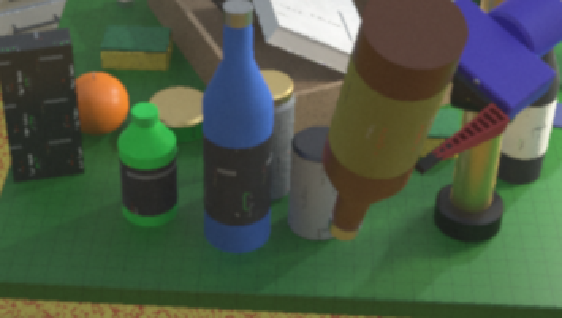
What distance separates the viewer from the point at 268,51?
1.656 m

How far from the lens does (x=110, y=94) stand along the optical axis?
1.455 metres

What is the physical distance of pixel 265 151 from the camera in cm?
125.8

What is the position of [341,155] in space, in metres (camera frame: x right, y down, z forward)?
(0.048, -0.003, 0.939)

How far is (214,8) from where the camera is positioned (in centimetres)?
174.5

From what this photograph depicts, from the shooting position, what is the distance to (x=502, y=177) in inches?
56.80

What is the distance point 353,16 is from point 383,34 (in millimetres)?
833

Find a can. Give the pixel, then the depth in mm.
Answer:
(181, 113), 1479 mm

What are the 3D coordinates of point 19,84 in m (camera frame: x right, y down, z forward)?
(-0.301, -0.086, 1.331)

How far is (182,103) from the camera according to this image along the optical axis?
4.908 ft

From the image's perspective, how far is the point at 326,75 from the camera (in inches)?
63.47

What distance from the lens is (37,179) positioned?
142.0 centimetres

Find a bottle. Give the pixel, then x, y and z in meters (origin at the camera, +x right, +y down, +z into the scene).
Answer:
[148,168], at (-0.149, 0.011, 1.306)
